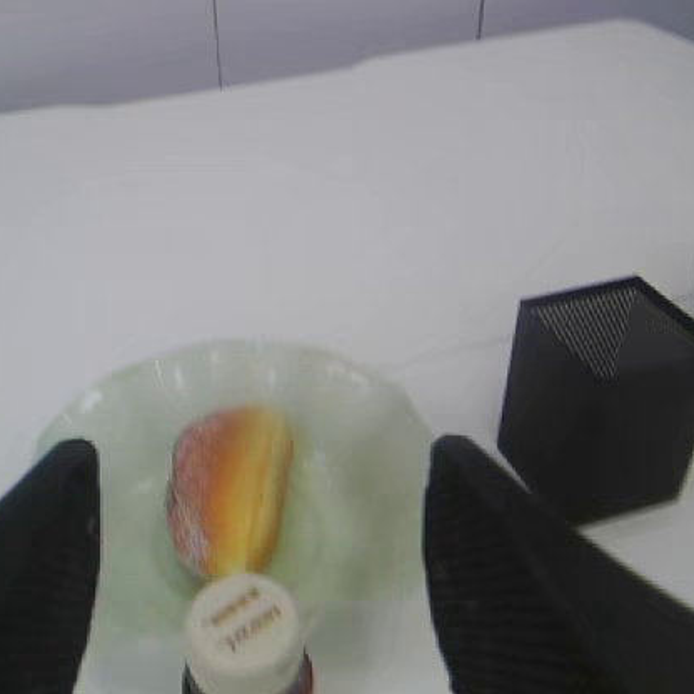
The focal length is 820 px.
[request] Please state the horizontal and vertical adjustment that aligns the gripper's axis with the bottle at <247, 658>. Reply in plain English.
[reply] Jog 0.2 cm left and 9.5 cm down.
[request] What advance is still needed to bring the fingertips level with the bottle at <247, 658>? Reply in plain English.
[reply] 6.3 cm ahead.
